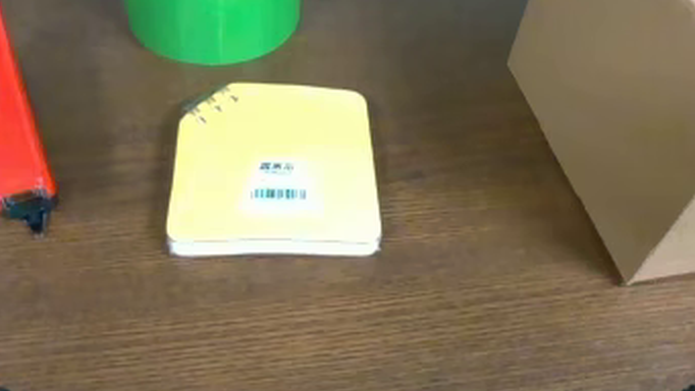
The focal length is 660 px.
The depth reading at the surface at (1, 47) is ten inches.
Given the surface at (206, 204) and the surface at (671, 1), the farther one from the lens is the surface at (206, 204).
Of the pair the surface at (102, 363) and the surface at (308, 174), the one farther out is the surface at (308, 174).
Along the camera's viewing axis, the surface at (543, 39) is twelve inches out.
